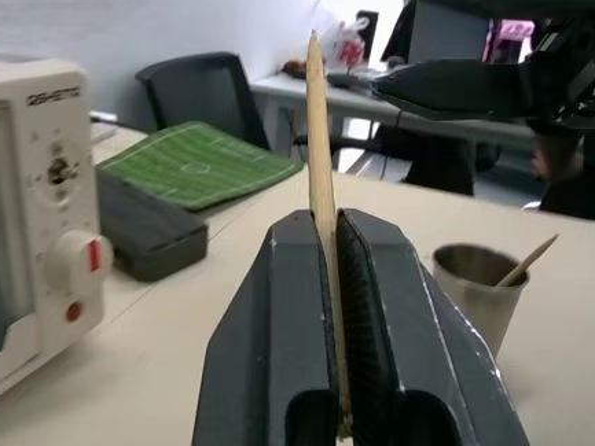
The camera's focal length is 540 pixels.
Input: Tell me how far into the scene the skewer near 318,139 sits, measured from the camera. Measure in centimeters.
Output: Roughly 11.6 centimeters from the viewpoint.
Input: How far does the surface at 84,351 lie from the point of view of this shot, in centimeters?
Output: 36.9 centimeters or so.
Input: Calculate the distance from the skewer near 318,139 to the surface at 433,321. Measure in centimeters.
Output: Estimated: 5.8 centimeters.
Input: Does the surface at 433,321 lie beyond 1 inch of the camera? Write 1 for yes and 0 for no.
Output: 1
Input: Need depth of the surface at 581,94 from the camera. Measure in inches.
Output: The depth is 8.3 inches.
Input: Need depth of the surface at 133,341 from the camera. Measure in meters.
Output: Close to 0.385 meters.
